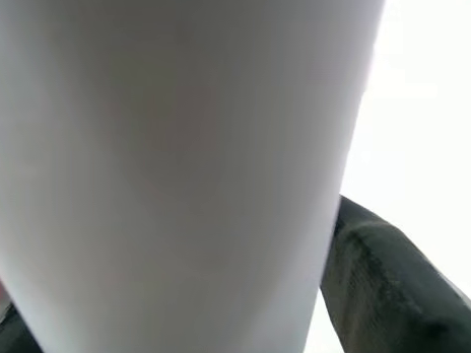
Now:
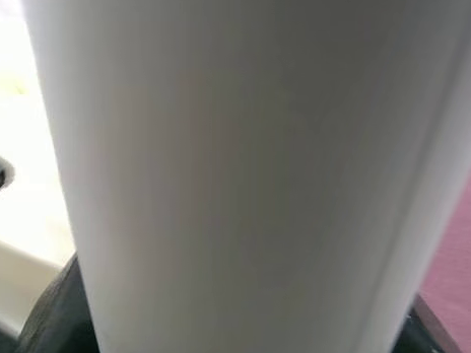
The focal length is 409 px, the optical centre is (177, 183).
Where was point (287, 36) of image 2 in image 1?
out of view
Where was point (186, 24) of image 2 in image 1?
out of view
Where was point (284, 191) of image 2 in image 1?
out of view
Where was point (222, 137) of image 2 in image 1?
out of view
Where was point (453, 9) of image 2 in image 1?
out of view
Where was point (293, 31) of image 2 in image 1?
out of view
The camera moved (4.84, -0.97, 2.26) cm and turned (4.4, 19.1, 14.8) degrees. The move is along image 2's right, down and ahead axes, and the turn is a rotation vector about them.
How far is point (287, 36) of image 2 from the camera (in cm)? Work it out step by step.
In image 1: out of view, so can't triangulate
Estimated depth ≈ 4.1 cm
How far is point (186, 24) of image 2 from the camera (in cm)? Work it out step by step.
In image 1: out of view, so can't triangulate
Estimated depth ≈ 4.2 cm
